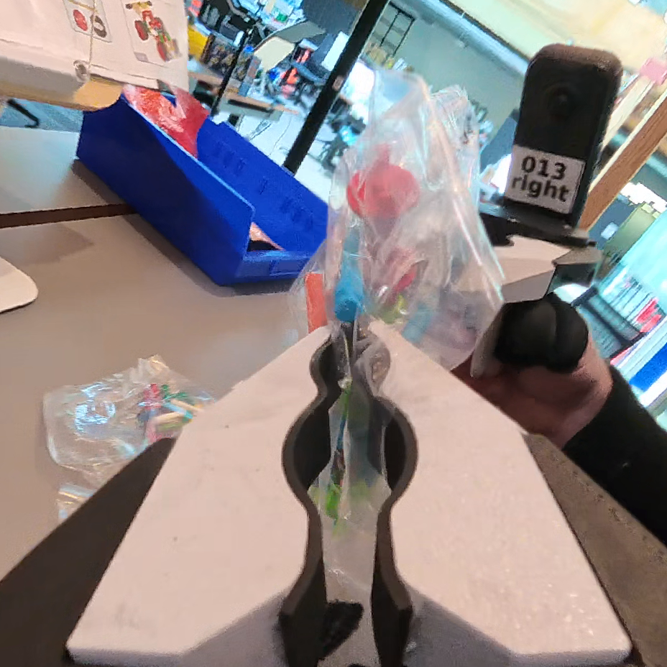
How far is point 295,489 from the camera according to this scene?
0.274 ft

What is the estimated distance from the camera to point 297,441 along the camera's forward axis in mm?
95

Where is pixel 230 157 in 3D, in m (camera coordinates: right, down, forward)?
(-0.147, -0.248, 0.871)

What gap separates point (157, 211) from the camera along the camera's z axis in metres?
0.696

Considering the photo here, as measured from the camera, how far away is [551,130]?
1.006ft

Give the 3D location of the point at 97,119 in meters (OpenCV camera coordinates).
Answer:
(-0.273, -0.244, 0.712)

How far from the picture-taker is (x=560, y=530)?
0.245 ft

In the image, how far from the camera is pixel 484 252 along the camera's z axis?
0.126 metres

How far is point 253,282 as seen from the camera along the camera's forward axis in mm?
732

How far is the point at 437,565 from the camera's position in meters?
0.070

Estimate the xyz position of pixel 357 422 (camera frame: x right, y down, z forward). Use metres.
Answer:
(0.006, 0.020, 0.126)

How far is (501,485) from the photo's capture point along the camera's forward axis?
0.271ft
